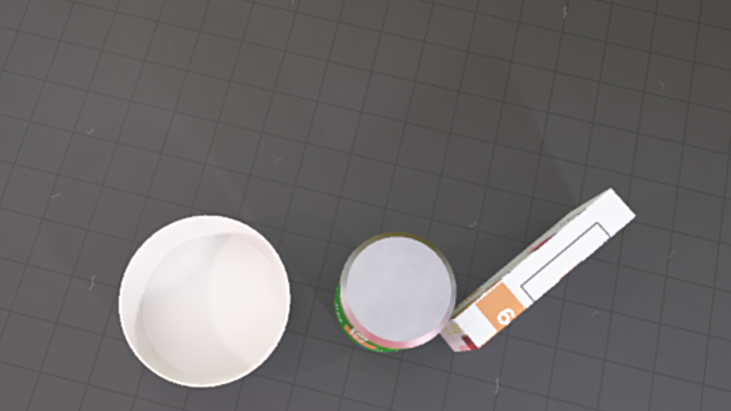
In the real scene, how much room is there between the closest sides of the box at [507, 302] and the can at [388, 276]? ~0.3 inches
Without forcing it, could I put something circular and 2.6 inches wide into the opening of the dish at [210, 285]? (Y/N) Y
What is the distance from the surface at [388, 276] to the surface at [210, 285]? ~6.6 inches
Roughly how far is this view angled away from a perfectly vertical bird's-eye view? ~14 degrees
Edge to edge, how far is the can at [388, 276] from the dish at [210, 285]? ~1.3 inches
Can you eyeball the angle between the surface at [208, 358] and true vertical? ~90 degrees
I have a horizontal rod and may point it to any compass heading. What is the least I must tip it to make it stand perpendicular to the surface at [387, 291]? ~90 degrees
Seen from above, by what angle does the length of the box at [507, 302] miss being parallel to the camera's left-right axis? ~39 degrees
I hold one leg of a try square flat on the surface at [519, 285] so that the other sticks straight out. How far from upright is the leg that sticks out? ~0 degrees
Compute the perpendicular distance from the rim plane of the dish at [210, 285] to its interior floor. ~1.7 inches
